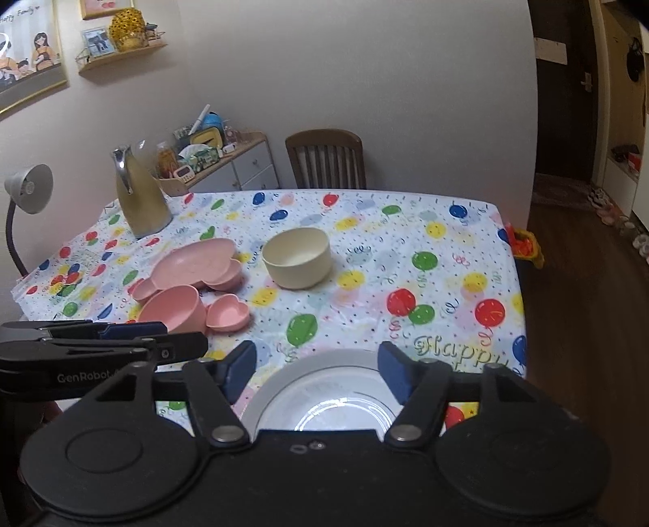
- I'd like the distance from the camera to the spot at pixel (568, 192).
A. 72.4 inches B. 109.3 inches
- A
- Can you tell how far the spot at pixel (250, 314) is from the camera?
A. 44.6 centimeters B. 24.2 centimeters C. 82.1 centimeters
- A
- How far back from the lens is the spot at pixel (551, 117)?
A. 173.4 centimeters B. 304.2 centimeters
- A
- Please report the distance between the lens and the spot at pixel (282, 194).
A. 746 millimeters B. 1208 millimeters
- A
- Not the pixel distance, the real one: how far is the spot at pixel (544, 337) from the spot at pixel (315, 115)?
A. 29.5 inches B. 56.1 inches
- B
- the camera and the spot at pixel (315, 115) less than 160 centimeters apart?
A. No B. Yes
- B
